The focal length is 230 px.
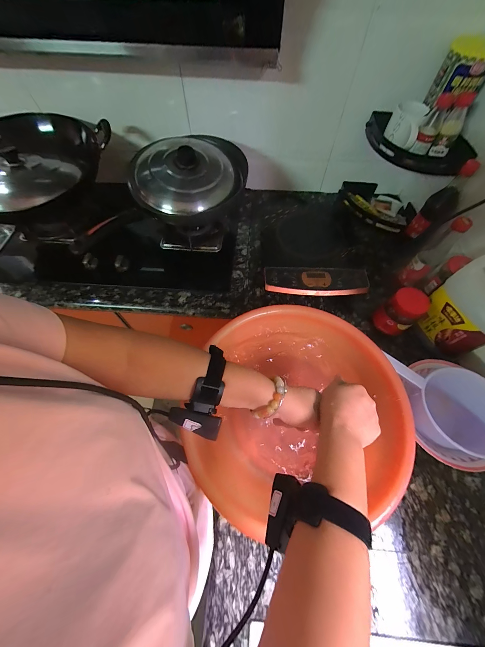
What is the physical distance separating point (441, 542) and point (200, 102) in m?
1.263

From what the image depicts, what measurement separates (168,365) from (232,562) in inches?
14.71

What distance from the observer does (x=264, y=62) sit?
1.986 feet

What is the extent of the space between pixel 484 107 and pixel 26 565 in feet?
3.614

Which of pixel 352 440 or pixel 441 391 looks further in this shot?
pixel 441 391

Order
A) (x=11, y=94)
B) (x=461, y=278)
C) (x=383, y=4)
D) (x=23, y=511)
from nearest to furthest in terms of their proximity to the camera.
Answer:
(x=23, y=511) < (x=461, y=278) < (x=383, y=4) < (x=11, y=94)

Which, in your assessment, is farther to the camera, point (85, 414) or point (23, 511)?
point (85, 414)

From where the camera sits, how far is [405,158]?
637 millimetres

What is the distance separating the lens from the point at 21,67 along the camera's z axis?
0.621 meters

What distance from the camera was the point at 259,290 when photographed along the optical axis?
0.671 meters

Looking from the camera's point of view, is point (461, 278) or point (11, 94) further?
point (11, 94)

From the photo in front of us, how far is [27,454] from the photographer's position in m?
0.139

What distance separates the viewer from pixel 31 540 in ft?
0.405

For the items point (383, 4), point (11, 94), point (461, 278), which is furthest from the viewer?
point (11, 94)

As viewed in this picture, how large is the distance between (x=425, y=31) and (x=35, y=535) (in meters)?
1.104

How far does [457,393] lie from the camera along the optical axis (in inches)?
18.23

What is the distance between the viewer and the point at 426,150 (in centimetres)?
61.3

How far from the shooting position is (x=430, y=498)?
0.432m

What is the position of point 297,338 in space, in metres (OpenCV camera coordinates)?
(0.127, 0.034, 0.529)

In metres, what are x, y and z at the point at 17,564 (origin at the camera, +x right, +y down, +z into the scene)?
(-0.111, 0.119, 0.115)

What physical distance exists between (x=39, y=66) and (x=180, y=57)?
38.4 centimetres

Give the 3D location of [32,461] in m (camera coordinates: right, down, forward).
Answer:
(-0.124, 0.082, 0.140)

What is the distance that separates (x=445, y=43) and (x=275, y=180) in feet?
1.667
